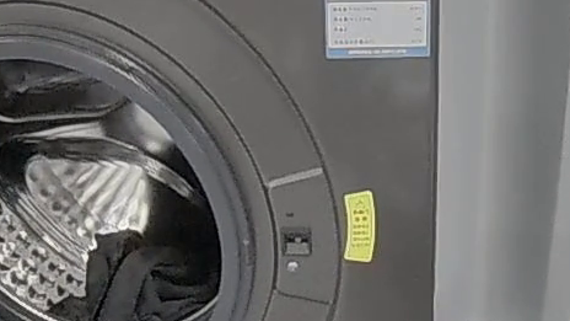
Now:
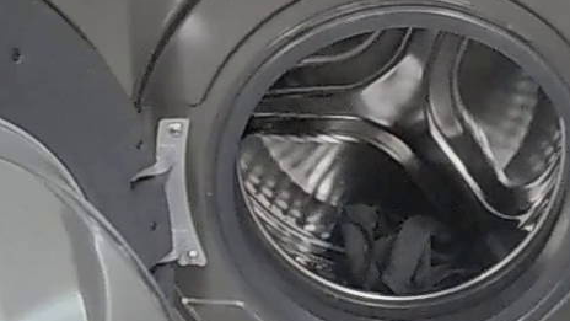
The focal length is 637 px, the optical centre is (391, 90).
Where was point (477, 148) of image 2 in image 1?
hidden
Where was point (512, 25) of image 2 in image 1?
[126, 51]
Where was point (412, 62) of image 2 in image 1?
hidden
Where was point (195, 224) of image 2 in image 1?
out of view
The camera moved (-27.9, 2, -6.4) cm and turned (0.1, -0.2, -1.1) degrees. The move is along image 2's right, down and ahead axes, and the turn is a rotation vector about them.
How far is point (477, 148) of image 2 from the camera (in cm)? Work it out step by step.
Match in image 1: hidden, so can't triangulate
Depth by eye ~ 82.2 cm
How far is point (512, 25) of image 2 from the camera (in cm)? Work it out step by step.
Match in image 1: (126, 51)
Lens distortion: too large to triangulate
Depth by eye ~ 48.3 cm
